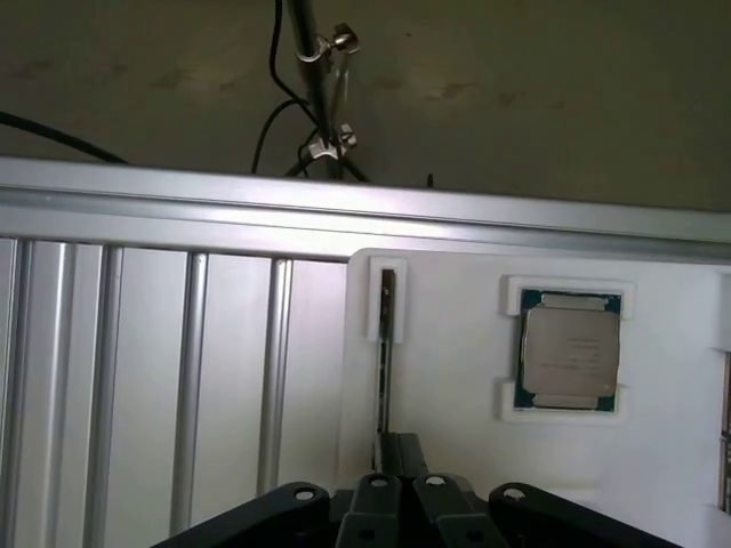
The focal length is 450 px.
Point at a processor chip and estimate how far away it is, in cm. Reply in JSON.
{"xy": [569, 330], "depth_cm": 19.4}
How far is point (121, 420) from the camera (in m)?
0.212
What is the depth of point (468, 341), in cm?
20.6
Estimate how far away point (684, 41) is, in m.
1.139
